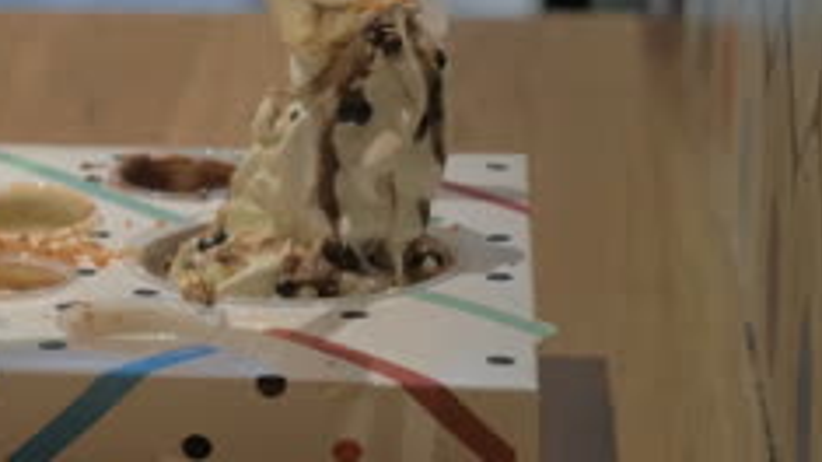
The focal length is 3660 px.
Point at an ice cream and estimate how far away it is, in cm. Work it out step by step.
Position in the image: (337, 166)
Edge pixels: (260, 295), (424, 5)
Apparent span = √((424 − 260)² + (295 − 5)²) = 333 px
Physical span ≈ 8.4 cm
Depth = focal length × physical span / apparent span = 3660 × 8.4 / 333 = 92.3 cm
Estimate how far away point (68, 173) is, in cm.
100.0
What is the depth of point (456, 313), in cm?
88.0
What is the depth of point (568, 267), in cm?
104.2
